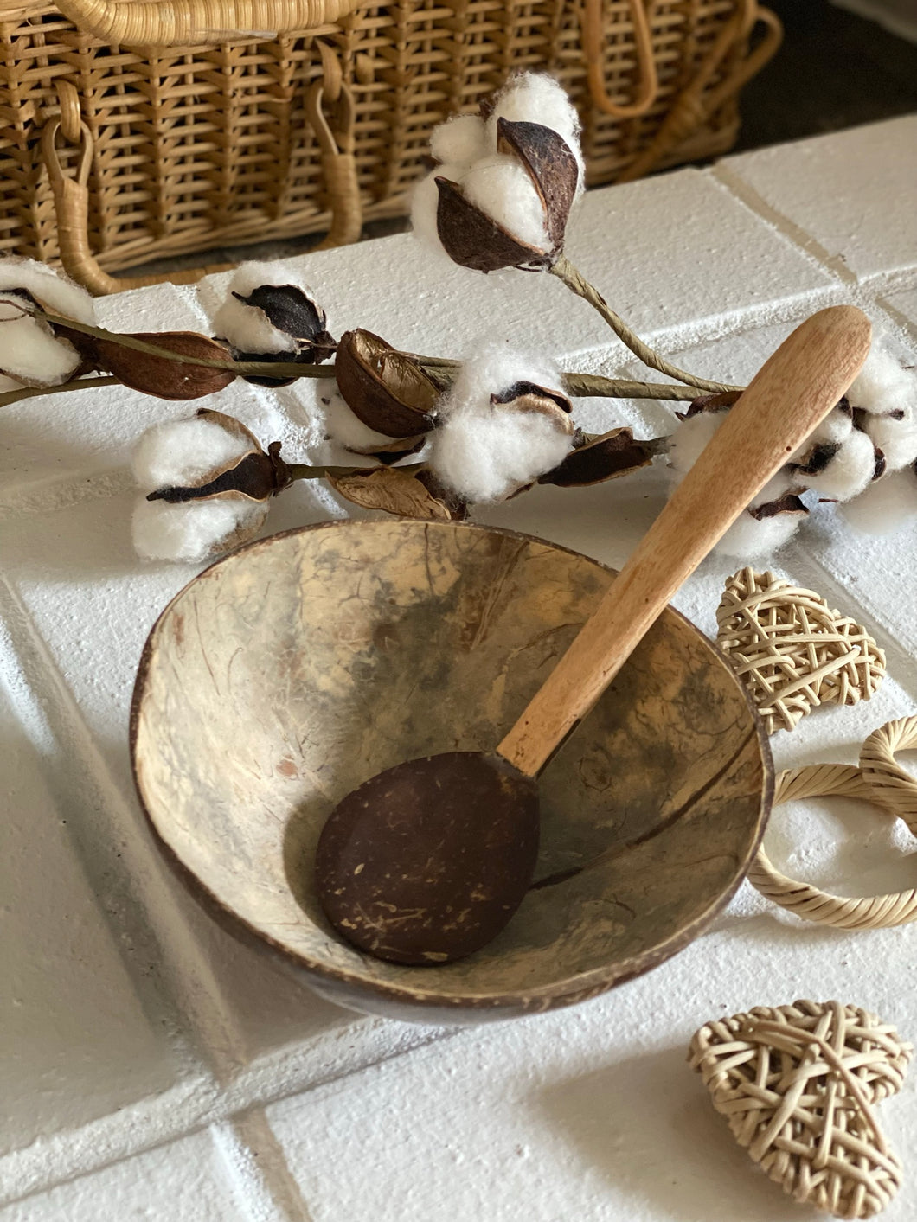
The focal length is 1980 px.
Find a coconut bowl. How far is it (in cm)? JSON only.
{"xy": [429, 686], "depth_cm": 45.5}
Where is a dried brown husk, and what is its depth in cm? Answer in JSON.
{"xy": [234, 472], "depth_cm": 47.6}
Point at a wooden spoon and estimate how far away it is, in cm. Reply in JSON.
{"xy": [487, 804], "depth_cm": 42.2}
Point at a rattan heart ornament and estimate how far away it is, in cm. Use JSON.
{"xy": [793, 648], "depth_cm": 46.1}
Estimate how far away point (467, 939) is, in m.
0.41
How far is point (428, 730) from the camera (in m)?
0.45
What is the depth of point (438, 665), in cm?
45.5
